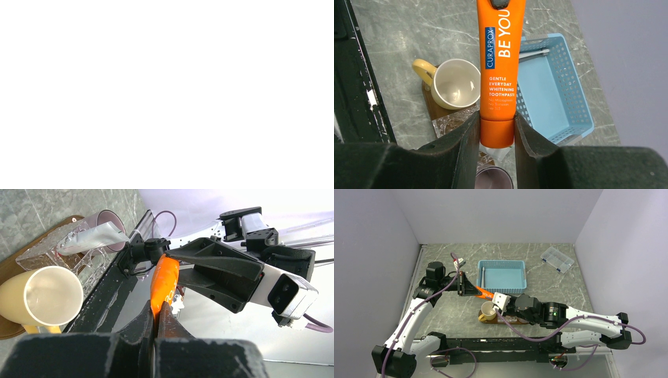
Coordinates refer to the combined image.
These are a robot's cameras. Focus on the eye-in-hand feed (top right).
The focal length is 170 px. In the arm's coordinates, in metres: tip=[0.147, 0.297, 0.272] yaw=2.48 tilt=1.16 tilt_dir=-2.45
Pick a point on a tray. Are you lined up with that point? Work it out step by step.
Tray: at (433, 109)
Spot straight below the gripper: (497, 115)
Gap right in the picture ~ -0.036 m
Gap up in the picture ~ 0.032 m
Picture right, in the arm's axes = (cos(yaw), sin(yaw)) = (cos(2.48), sin(2.48)) = (-0.789, 0.614)
Picture up, in the arm's axes = (-sin(yaw), cos(yaw)) = (-0.614, -0.789)
Move = gap right * picture right + gap up * picture up = -0.036 * (-0.789, 0.614) + 0.032 * (-0.614, -0.789) = (0.009, -0.047) m
New position = tip + move = (0.147, 0.297) + (0.009, -0.047) = (0.156, 0.250) m
Length of the move = sqrt(0.009**2 + (-0.047)**2) = 0.048 m
Lined up (within 0.02 m)? 0.048 >= 0.02, so no
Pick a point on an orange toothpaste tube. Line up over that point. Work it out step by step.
Orange toothpaste tube: at (499, 59)
Spot straight below the gripper: (497, 115)
Gap right in the picture ~ -0.010 m
Gap up in the picture ~ 0.039 m
Picture right, in the arm's axes = (cos(yaw), sin(yaw)) = (cos(2.48), sin(2.48)) = (-0.789, 0.614)
Picture up, in the arm's axes = (-sin(yaw), cos(yaw)) = (-0.614, -0.789)
Move = gap right * picture right + gap up * picture up = -0.010 * (-0.789, 0.614) + 0.039 * (-0.614, -0.789) = (-0.016, -0.037) m
New position = tip + move = (0.147, 0.297) + (-0.016, -0.037) = (0.131, 0.260) m
Length of the move = sqrt((-0.016)**2 + (-0.037)**2) = 0.040 m
Lined up already (within 0.02 m)? 0.040 >= 0.02, so no
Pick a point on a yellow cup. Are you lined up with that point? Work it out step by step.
Yellow cup: at (454, 84)
Spot straight below the gripper: (497, 115)
Gap right in the picture ~ 0.000 m
Gap up in the picture ~ 0.086 m
Picture right, in the arm's axes = (cos(yaw), sin(yaw)) = (cos(2.48), sin(2.48)) = (-0.789, 0.614)
Picture up, in the arm's axes = (-sin(yaw), cos(yaw)) = (-0.614, -0.789)
Move = gap right * picture right + gap up * picture up = 0.000 * (-0.789, 0.614) + 0.086 * (-0.614, -0.789) = (-0.053, -0.068) m
New position = tip + move = (0.147, 0.297) + (-0.053, -0.068) = (0.094, 0.229) m
Length of the move = sqrt((-0.053)**2 + (-0.068)**2) = 0.086 m
Lined up (within 0.02 m)? 0.086 >= 0.02, so no
